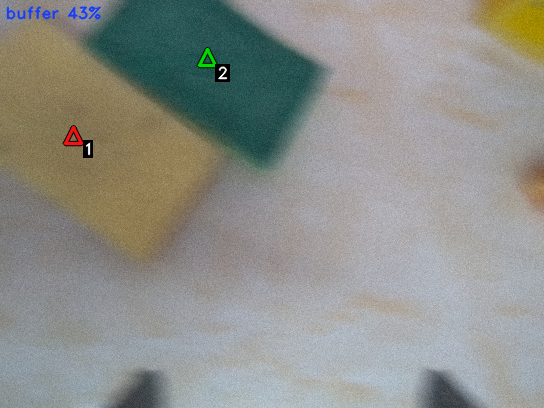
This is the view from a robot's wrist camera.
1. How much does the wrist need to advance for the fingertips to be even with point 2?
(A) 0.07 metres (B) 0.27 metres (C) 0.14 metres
C
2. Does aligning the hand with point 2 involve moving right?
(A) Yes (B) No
B
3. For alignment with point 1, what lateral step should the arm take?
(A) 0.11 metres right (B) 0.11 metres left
B
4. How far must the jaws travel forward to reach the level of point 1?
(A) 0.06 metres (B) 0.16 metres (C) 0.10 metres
C
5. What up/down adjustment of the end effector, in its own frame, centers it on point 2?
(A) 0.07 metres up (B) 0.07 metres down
A
